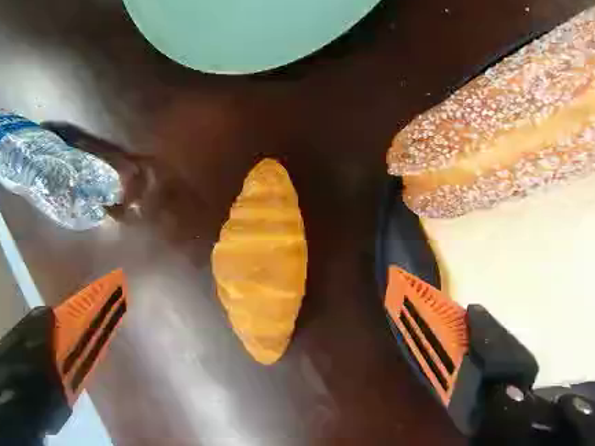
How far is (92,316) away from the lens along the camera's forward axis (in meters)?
0.131

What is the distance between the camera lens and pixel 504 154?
148 millimetres

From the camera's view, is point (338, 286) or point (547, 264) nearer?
point (547, 264)

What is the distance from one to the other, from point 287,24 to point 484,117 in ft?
0.485

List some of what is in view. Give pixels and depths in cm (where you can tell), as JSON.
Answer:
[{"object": "black plate", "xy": [395, 238], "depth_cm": 21.5}, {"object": "plastic water bottle", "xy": [37, 162]}, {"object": "sugar-crusted roll", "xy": [539, 114], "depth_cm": 14.0}, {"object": "croissant", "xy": [261, 261], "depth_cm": 20.6}]

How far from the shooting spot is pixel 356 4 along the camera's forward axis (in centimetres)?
20.5

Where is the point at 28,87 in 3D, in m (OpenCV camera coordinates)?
(-0.279, -0.142, 0.301)

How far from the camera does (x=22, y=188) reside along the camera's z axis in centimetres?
24.8

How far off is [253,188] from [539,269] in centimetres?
16.2

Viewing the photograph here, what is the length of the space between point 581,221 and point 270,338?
181 millimetres

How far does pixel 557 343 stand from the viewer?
0.187 meters

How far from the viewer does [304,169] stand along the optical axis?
236 mm

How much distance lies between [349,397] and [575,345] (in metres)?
0.134

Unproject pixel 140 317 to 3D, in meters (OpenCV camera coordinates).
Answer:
(-0.143, 0.086, 0.286)

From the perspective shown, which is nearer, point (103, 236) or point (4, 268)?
point (103, 236)

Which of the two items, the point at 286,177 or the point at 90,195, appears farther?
the point at 90,195

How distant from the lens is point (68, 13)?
280 millimetres

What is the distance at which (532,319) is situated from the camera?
0.187 m
